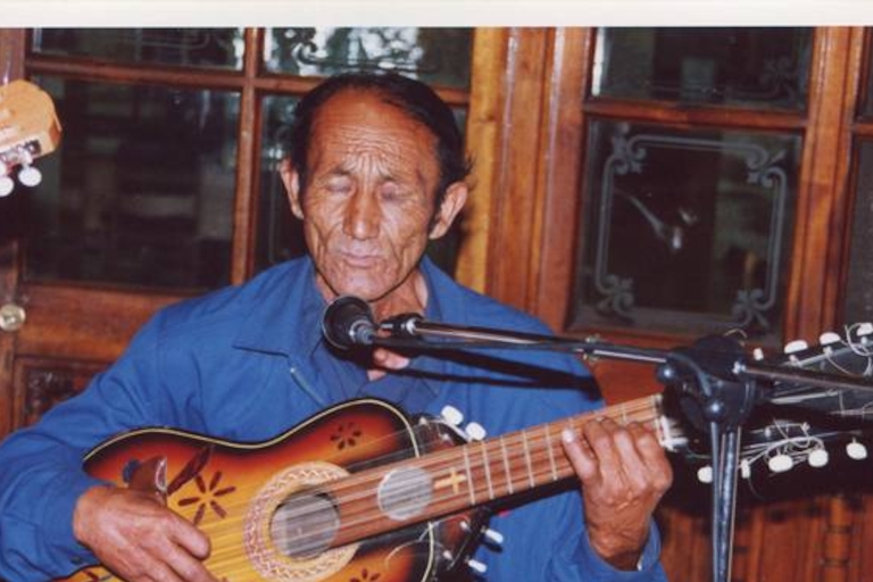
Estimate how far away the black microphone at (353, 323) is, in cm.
241.4
